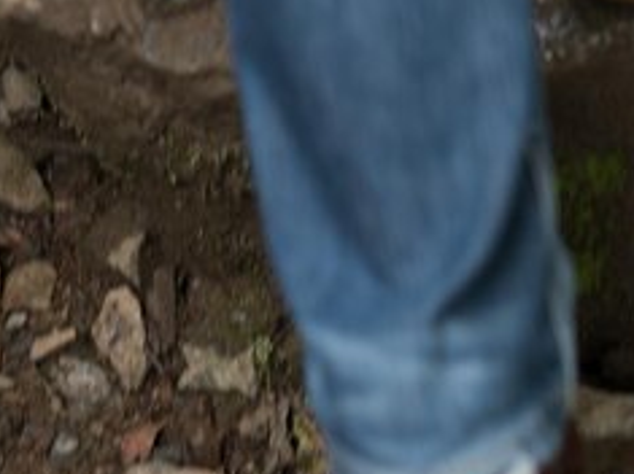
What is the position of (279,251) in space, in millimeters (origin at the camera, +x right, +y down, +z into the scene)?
(-30, 12, 1347)

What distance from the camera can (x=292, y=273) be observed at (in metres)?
1.34

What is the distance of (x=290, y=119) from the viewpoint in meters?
1.28

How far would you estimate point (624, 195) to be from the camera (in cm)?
250

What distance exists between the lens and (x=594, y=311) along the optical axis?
2.65 meters

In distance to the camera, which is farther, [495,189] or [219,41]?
[219,41]

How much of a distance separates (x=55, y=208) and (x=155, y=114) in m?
0.38

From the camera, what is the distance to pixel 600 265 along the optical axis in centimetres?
258

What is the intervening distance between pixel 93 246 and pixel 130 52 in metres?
0.45

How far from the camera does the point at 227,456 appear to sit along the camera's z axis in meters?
2.55

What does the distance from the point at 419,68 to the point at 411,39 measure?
0.02 m

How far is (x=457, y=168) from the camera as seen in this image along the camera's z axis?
4.11ft

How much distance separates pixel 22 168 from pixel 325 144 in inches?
59.5

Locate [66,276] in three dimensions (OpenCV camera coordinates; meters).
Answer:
(-0.39, 0.06, 2.67)

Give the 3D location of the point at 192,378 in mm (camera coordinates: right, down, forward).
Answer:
(-191, 218, 2607)

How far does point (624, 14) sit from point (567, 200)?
320 millimetres

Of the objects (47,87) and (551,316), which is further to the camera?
(47,87)

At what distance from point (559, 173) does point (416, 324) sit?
1.17 metres

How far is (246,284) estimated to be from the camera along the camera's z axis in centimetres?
266

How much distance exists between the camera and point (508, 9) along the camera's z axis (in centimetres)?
126
